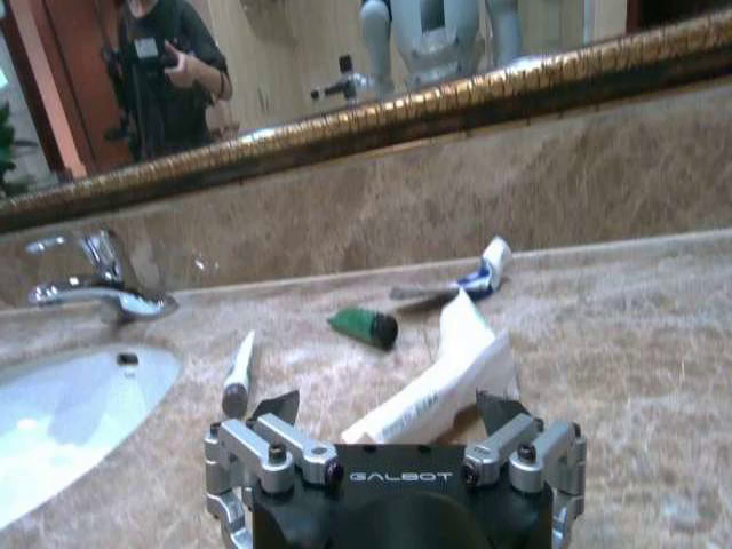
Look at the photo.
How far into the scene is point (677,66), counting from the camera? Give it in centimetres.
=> 39 cm
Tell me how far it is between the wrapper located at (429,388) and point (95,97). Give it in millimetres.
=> 2564 mm
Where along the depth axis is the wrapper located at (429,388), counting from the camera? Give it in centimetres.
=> 26 cm
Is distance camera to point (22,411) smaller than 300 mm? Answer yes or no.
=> No
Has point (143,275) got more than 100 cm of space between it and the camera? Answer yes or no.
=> No
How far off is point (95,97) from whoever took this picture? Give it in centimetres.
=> 209 cm
